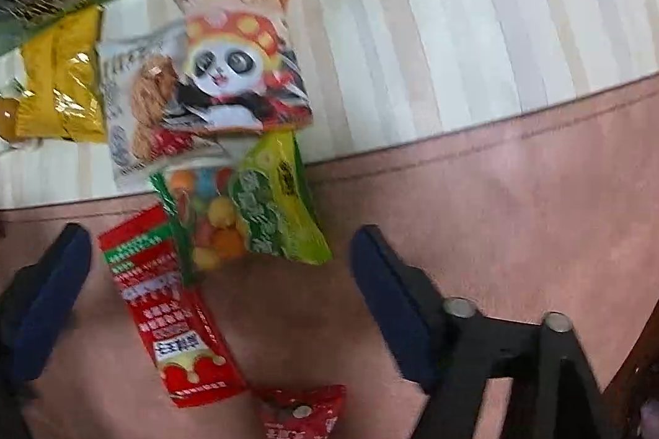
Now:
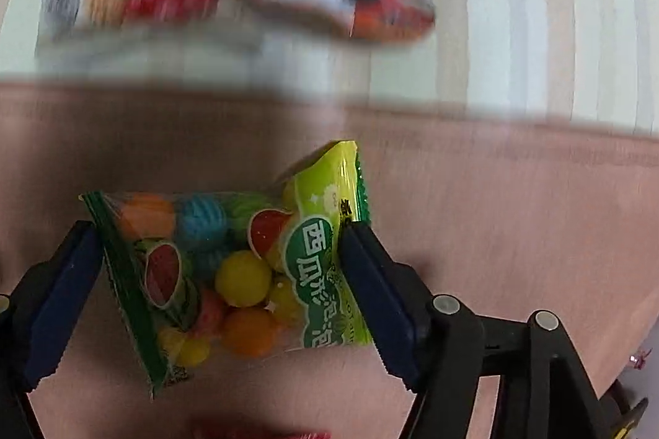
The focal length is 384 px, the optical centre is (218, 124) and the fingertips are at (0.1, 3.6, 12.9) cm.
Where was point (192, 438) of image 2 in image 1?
[254, 404]
